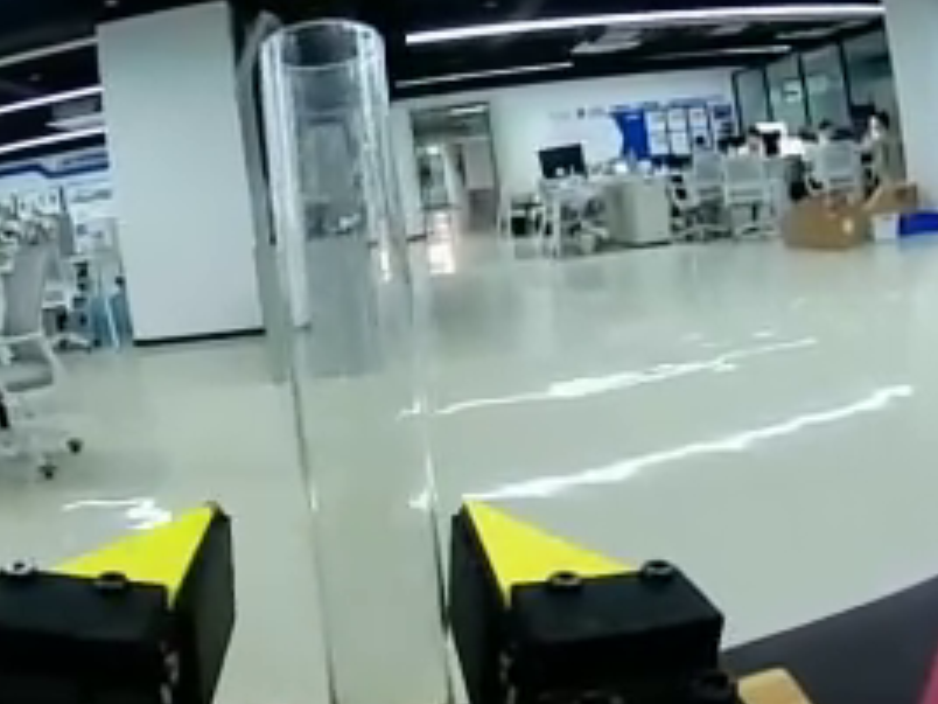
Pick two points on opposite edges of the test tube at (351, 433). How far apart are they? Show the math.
Physical size ≈ 1.7 cm
Edges: (299, 439), (425, 426)
Apparent size = √((425 − 299)² + (439 − 426)²) = 127 px
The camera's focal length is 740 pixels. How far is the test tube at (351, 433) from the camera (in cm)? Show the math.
Depth = focal length × physical size / apparent size = 740 × 1.7 / 127 = 9.9 cm
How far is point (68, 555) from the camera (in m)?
2.02
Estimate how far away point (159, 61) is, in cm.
491.0
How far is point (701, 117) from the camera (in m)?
5.58
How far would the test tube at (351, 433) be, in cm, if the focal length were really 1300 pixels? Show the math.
Depth = focal length × physical size / apparent size = 1300 × 1.7 / 127 = 17.4 cm
